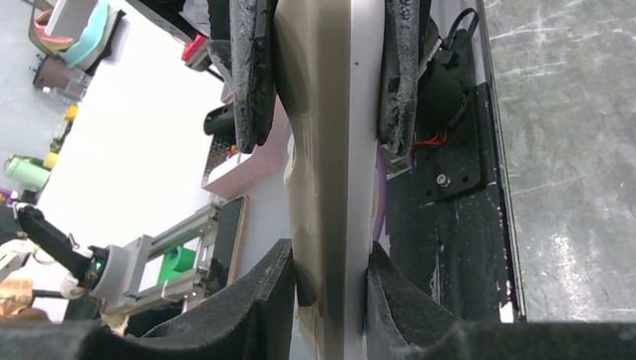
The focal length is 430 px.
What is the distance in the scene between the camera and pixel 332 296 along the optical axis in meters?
0.116

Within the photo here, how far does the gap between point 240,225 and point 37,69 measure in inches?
103.76

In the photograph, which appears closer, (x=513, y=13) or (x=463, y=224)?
(x=463, y=224)

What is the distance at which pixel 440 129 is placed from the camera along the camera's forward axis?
1.367 ft

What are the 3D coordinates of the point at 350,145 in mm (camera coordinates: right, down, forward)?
(7, -7, 89)

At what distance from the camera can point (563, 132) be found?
334 millimetres

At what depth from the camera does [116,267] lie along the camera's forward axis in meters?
0.892

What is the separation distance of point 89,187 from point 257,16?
8.585 feet

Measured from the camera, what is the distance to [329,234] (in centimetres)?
10.4

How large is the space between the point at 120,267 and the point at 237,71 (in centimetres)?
92.3

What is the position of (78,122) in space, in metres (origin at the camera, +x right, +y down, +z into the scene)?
(-1.342, -0.323, 2.508)

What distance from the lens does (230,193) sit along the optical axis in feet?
2.475

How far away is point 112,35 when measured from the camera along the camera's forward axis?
281.5 centimetres

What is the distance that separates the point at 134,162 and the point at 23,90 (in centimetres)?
78.8

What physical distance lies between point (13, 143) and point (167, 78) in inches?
35.94

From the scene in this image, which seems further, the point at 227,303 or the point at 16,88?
the point at 16,88

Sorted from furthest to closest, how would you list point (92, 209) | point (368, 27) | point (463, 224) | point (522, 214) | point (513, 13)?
point (92, 209) → point (513, 13) → point (463, 224) → point (522, 214) → point (368, 27)

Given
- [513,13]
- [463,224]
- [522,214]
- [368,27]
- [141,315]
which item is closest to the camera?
[368,27]

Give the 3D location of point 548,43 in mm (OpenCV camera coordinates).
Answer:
(211, -126, 382)

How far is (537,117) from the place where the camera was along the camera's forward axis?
35.8 cm

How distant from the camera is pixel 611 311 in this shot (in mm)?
258

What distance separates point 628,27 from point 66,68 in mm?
2999

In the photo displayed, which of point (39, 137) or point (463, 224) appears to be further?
point (39, 137)
